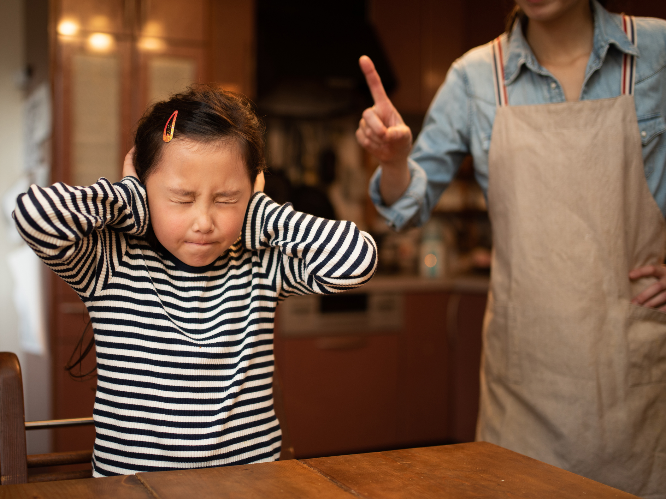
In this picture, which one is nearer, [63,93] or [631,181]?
[631,181]

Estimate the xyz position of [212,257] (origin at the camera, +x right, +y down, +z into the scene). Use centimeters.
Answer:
(-17, 1, 85)

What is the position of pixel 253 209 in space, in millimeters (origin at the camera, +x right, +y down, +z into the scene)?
(-117, -59, 917)

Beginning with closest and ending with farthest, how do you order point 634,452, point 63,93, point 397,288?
1. point 634,452
2. point 63,93
3. point 397,288

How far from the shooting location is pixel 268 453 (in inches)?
34.2

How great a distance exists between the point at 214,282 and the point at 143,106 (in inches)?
66.8

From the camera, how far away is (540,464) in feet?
2.30

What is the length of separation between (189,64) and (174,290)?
1.80m

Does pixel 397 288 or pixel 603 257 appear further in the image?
pixel 397 288

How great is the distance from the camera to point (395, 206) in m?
1.15

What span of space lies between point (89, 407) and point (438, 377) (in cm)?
150

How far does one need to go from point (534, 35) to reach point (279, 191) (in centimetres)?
189

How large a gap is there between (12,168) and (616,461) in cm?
269

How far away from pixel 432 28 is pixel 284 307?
1.64 m

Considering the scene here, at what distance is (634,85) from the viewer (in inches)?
41.6

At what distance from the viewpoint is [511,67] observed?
3.68 ft

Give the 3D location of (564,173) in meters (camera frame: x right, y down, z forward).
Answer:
(0.39, -0.13, 1.06)

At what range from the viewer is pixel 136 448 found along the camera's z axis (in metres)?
0.80

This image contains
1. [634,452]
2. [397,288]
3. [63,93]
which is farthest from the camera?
[397,288]

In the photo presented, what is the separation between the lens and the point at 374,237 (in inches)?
126

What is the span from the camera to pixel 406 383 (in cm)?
279

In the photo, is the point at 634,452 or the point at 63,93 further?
the point at 63,93

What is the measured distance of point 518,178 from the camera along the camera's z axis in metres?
1.10
